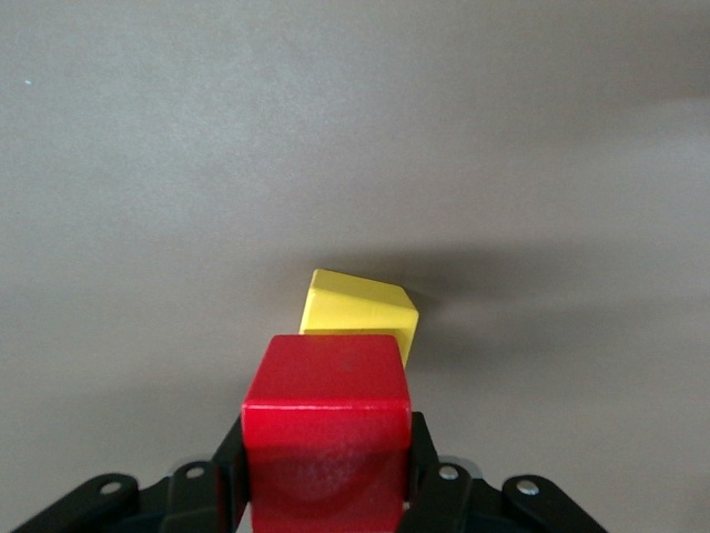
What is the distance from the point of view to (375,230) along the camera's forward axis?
0.23 meters

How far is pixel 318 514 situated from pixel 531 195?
180mm

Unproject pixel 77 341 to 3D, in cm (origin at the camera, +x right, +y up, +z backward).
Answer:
(-15.4, -3.8, -23.3)

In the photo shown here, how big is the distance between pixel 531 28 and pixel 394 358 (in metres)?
0.17

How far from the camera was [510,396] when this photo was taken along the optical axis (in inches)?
9.81

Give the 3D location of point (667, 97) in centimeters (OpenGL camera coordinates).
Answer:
(15.7, 8.9, -21.7)

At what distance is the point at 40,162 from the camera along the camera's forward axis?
0.21 metres

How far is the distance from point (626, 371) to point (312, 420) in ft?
0.69

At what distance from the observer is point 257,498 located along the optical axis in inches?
5.14

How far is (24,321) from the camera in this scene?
229 millimetres

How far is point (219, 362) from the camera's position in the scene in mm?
239

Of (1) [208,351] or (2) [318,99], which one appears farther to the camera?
(1) [208,351]

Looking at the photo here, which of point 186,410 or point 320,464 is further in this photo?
point 186,410

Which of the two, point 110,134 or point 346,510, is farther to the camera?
point 110,134

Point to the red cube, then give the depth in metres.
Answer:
(326, 428), 0.127 metres

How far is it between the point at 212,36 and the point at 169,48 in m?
0.02

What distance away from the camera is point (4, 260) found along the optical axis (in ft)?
0.73

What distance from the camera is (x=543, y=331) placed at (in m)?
0.24

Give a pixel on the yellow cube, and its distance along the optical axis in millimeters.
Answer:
(359, 311), 181 millimeters
